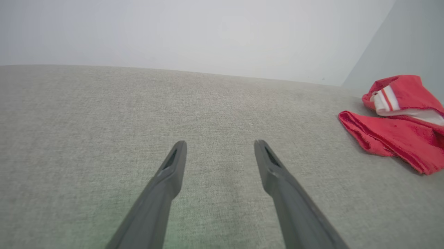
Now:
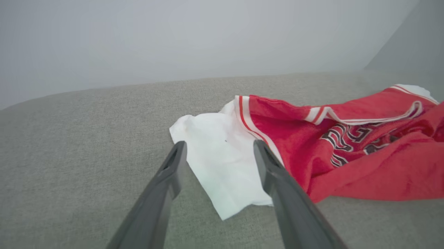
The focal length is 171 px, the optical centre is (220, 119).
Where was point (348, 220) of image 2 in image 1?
[284, 153]
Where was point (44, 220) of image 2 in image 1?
out of view
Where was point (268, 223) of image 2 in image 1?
[193, 147]
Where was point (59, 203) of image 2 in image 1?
out of view
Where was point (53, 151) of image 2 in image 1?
out of view
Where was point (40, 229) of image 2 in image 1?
out of view
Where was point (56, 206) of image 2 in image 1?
out of view
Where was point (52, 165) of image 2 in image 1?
out of view
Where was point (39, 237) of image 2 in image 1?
out of view
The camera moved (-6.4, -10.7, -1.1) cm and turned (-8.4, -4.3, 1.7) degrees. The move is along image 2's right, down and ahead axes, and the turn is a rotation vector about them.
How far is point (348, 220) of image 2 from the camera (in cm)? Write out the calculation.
In image 1: (284, 153)
Lens distortion: too large to triangulate
Estimated depth ≈ 18.5 cm
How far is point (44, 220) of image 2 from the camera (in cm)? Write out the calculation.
In image 1: out of view, so can't triangulate
Estimated depth ≈ 16.8 cm
